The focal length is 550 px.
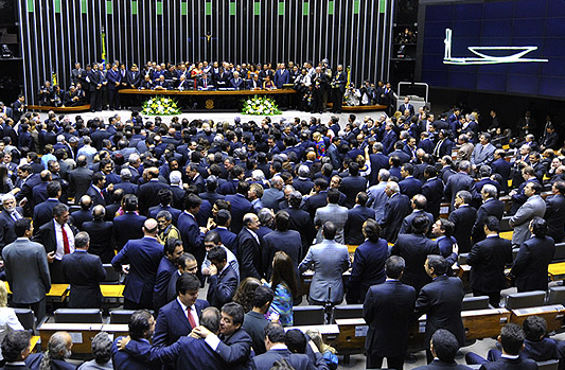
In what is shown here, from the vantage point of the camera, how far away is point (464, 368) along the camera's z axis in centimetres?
339

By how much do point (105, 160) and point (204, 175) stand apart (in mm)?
1878

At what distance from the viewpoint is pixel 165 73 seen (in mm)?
18262

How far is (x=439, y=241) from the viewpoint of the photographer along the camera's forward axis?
5.56m

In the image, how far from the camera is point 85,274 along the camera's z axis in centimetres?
493

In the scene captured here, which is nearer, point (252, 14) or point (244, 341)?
point (244, 341)

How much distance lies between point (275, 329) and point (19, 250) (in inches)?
110

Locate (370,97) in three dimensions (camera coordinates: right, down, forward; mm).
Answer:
(2980, -3050, 19315)

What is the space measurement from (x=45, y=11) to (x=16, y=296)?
1647 cm

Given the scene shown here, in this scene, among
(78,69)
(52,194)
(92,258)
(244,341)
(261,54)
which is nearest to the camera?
(244,341)

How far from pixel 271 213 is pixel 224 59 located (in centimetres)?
1665

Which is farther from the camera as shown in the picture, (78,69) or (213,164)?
(78,69)

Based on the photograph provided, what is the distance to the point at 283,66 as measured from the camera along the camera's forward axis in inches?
756

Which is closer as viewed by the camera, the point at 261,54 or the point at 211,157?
the point at 211,157

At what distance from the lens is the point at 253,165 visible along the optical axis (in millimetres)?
8806

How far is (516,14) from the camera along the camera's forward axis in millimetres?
16408

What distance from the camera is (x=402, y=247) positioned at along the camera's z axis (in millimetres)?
5493

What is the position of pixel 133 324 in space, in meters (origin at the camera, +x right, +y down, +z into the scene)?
(-0.91, 0.85, 3.35)

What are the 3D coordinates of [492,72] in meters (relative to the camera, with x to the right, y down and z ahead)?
(6.29, -3.44, 17.38)

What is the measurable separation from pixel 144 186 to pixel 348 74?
1599cm

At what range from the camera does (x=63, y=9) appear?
18950mm

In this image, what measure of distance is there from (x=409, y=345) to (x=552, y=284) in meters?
2.45

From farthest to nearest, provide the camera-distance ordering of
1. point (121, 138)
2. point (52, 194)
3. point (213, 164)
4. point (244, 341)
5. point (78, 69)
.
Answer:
point (78, 69)
point (121, 138)
point (213, 164)
point (52, 194)
point (244, 341)
